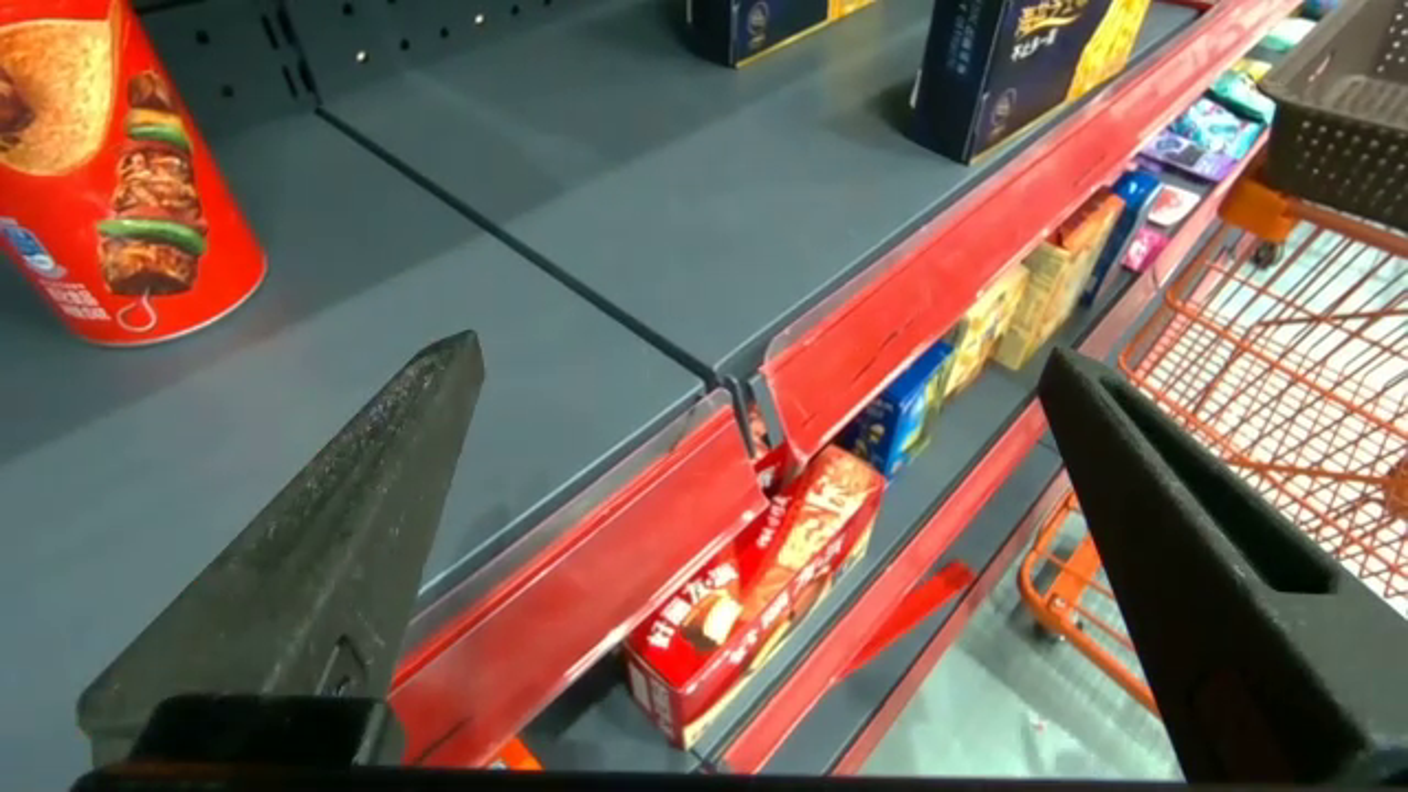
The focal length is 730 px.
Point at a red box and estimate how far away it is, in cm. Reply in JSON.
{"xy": [711, 636], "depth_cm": 50.6}
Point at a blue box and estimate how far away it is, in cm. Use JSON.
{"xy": [887, 436], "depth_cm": 66.3}
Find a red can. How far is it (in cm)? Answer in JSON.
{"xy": [124, 232], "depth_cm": 22.8}
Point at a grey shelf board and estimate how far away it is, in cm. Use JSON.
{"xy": [707, 185], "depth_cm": 31.9}
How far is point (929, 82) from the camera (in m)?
0.327
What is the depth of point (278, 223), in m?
0.300
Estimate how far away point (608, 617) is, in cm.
21.4
